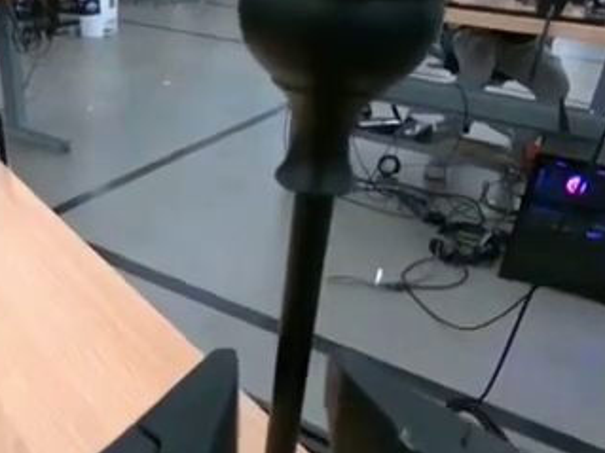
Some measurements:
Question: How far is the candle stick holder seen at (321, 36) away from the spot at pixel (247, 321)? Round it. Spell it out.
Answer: six feet

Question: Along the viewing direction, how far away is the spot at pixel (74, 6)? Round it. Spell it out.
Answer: fifteen feet

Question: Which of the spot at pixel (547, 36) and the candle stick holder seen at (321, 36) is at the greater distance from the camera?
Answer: the spot at pixel (547, 36)

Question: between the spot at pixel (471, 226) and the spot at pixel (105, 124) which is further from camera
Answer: the spot at pixel (105, 124)

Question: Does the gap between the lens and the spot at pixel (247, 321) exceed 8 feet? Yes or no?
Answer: no

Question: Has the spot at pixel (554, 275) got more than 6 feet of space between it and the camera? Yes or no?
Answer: yes

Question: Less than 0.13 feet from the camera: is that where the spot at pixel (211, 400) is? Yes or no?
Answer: no

